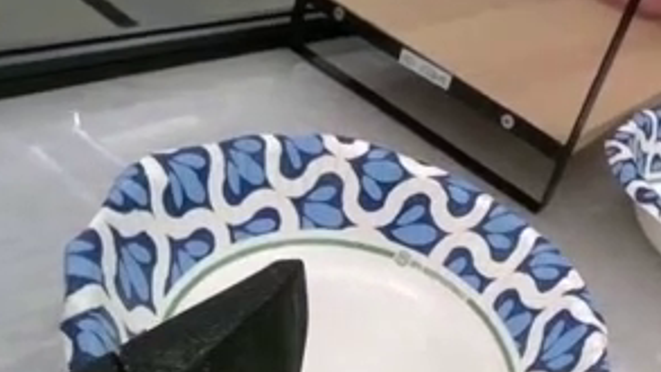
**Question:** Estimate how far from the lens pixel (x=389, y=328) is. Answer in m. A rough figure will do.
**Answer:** 0.29

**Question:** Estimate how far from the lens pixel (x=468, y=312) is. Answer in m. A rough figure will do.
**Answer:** 0.29

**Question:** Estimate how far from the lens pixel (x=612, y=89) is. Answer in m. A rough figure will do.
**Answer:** 0.44

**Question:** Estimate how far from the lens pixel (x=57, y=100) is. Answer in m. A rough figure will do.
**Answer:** 0.38

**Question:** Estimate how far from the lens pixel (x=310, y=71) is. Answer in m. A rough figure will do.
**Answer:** 0.46

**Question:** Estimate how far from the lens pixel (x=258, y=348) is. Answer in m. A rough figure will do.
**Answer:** 0.09

